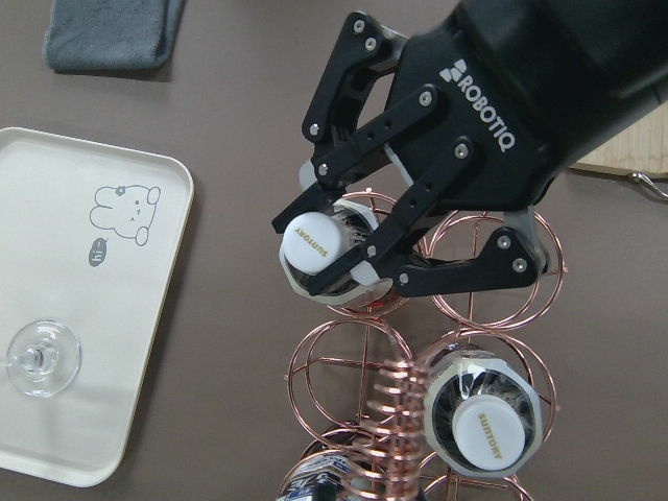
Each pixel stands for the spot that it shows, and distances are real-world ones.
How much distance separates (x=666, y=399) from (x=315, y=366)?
31.7cm

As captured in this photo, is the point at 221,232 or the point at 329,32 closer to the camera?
the point at 221,232

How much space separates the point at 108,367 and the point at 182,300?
0.09 metres

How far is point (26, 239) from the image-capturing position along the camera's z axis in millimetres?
471

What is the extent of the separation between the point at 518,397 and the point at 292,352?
0.754 ft

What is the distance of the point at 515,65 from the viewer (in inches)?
6.63

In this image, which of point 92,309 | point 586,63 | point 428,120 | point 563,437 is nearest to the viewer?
point 586,63

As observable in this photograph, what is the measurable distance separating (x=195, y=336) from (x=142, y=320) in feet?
0.17

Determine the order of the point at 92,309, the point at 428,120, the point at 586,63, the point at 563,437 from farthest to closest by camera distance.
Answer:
the point at 92,309 > the point at 563,437 > the point at 428,120 > the point at 586,63

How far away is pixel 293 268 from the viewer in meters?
0.25

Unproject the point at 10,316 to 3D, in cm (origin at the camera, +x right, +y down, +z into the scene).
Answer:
(-30.7, 6.0, 45.9)

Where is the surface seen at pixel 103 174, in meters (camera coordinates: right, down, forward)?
(-0.228, -0.078, 0.481)

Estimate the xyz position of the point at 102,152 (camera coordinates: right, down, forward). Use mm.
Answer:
(-231, -100, 483)

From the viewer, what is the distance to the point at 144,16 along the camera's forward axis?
0.50 metres

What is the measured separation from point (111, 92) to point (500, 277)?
0.46m

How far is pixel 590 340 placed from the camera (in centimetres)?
44.5

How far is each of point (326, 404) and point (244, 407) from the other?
0.243 ft

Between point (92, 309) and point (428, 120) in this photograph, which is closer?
point (428, 120)

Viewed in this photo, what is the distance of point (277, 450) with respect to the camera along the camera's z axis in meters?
0.43

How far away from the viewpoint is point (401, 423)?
0.30 m

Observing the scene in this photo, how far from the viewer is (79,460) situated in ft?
1.43

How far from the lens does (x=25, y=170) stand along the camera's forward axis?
1.585ft

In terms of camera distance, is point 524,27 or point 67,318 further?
point 67,318
